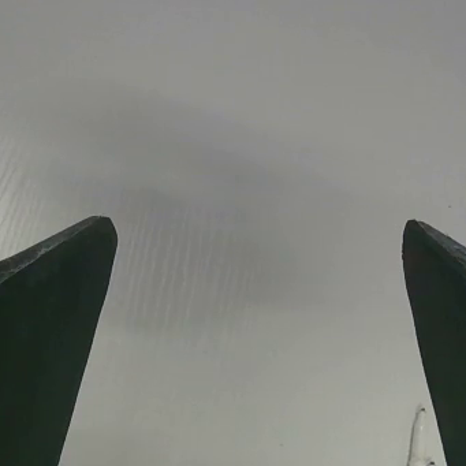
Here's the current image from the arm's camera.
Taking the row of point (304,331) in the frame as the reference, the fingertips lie above it.
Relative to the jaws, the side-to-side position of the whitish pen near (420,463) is 8 centimetres right.
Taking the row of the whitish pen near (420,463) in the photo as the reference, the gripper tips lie above it.
